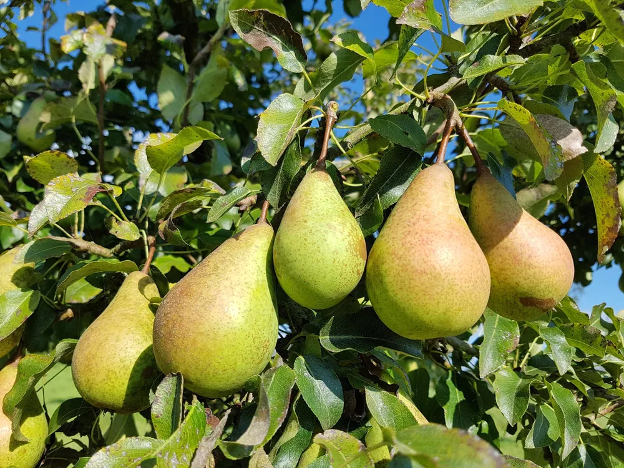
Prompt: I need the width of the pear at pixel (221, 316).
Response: Approximately 2.6 inches.

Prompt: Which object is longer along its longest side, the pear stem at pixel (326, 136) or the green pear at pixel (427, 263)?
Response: The green pear.

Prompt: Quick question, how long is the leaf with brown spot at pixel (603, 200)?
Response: Approximately 2.5 inches.

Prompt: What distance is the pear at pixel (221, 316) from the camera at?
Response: Approximately 13.7 inches.

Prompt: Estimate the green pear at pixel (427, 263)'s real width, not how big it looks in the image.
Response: Approximately 2.4 inches.

